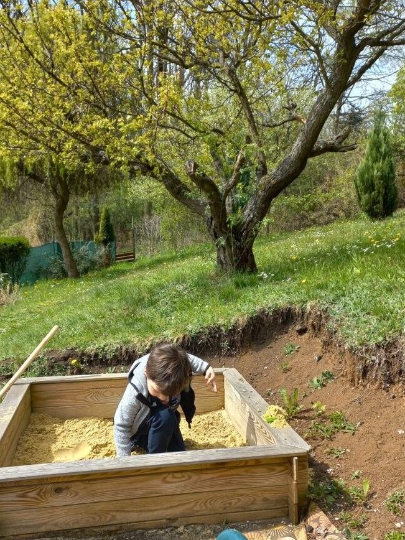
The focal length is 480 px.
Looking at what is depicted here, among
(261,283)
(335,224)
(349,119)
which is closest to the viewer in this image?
(261,283)

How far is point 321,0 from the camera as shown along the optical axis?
5.61 meters

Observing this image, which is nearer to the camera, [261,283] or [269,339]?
[269,339]

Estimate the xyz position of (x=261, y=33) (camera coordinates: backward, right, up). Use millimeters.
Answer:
(-6108, 723, 2911)

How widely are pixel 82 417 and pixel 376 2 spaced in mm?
5097

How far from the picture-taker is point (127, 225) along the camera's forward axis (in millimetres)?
23012

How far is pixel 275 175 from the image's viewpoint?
19.5 ft

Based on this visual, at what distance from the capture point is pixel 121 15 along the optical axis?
6.00m

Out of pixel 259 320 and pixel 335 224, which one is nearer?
pixel 259 320

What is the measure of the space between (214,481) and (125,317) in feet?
11.0

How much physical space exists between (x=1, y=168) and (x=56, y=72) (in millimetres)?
7958

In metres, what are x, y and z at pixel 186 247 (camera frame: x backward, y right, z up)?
(-17.37, -0.60, 0.81)

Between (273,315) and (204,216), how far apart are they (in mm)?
2205

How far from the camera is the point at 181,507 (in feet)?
7.93

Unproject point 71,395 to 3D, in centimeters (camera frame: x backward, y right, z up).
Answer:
(-371, -105, -101)

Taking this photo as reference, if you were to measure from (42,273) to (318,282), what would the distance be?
1349 cm

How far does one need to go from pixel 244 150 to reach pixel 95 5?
2392 millimetres

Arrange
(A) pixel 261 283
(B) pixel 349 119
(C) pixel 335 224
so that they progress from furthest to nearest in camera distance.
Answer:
(B) pixel 349 119, (C) pixel 335 224, (A) pixel 261 283

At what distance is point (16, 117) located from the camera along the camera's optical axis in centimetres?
597

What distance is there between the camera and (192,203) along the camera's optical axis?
6586 millimetres

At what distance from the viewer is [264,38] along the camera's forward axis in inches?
226

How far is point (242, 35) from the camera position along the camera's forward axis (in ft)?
20.9

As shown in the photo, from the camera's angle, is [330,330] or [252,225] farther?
[252,225]
